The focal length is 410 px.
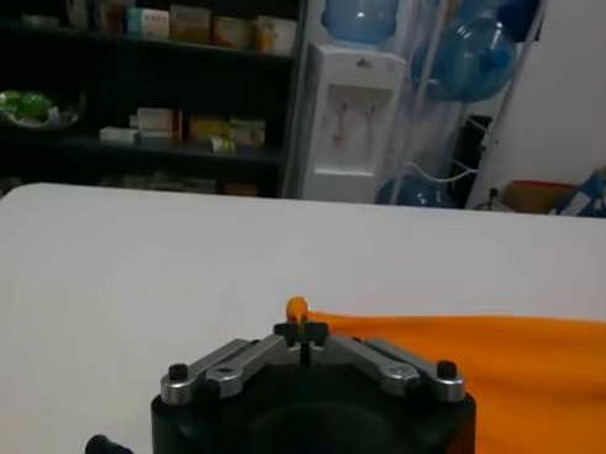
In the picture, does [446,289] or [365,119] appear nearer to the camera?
[446,289]

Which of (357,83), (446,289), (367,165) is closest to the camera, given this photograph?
(446,289)

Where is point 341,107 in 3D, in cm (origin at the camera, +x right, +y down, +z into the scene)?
(13.3, -41.9, 144.4)

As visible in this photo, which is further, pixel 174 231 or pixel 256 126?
pixel 256 126

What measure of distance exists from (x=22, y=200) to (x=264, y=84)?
4.585 feet

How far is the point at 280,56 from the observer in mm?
1412

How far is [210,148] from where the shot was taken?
1.575 m

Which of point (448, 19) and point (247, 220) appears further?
point (448, 19)

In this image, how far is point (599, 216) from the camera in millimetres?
1885

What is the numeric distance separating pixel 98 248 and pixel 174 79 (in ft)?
4.746

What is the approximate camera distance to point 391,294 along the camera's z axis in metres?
0.377

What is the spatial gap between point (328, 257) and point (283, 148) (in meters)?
1.273

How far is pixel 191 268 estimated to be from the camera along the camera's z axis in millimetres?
368

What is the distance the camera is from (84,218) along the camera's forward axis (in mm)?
414

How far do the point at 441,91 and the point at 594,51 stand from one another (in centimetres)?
86.4

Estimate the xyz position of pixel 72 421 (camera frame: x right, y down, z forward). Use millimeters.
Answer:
(-135, 113, 227)

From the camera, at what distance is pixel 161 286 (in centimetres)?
33.9

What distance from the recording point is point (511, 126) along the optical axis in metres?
1.975

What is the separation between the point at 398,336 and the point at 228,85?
156.8cm

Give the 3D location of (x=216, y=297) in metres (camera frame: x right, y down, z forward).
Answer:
(-0.073, 0.060, 0.339)

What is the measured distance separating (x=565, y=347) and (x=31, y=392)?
15.09 inches

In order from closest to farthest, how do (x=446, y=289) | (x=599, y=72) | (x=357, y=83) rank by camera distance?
(x=446, y=289) → (x=357, y=83) → (x=599, y=72)

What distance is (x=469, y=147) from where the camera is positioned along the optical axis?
71.51 inches
